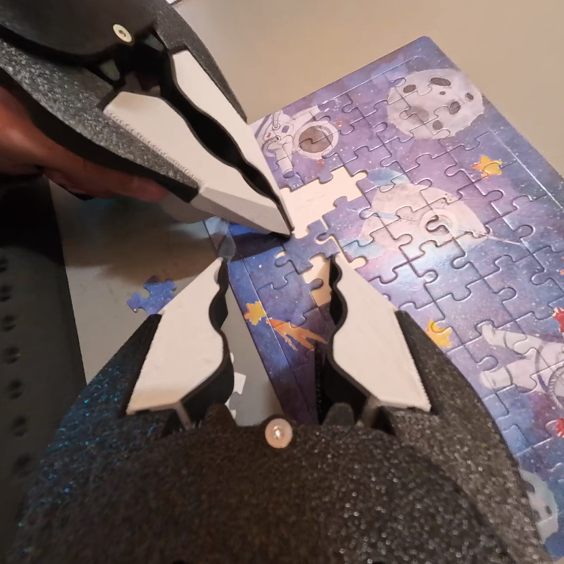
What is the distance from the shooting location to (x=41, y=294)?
0.164 m

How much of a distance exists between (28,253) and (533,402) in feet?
1.073

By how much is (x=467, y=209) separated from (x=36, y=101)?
209 millimetres

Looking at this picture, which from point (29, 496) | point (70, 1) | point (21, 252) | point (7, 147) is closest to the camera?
point (70, 1)

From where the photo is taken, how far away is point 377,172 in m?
0.164

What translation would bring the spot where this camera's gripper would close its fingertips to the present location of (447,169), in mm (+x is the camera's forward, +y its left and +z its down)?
(6, -112, -60)

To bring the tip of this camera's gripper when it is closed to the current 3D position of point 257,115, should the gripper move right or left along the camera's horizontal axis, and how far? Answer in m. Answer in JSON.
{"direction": "left", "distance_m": 0.019}

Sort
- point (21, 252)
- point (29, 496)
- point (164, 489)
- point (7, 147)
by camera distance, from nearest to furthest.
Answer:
point (164, 489) → point (7, 147) → point (29, 496) → point (21, 252)

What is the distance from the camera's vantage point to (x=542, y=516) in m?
0.112

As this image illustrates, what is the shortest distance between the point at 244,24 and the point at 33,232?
0.250 meters

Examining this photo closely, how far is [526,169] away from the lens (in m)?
0.151

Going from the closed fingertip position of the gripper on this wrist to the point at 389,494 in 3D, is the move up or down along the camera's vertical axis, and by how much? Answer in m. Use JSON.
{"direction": "down", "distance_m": 0.054}

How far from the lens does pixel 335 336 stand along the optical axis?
0.267 feet

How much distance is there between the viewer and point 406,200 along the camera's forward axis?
15.7 centimetres

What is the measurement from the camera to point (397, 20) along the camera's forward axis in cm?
19.1

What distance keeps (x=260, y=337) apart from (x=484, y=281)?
0.452 ft

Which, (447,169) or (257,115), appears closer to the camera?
(447,169)

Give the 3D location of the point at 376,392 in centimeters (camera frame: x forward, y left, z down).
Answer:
(6.4, -2.5, 3.0)

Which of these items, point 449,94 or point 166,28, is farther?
point 449,94

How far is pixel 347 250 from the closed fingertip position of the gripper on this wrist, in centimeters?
4.4

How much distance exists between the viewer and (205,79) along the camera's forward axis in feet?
0.386

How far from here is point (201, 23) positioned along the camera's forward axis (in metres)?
0.221

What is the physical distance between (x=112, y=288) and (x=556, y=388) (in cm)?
27.5

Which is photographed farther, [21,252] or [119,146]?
[21,252]

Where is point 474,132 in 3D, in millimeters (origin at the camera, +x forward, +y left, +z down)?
(161, -131, -102)

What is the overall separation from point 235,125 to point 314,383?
0.150 meters

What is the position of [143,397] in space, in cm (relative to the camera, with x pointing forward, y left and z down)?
(6.3, 3.7, 3.1)
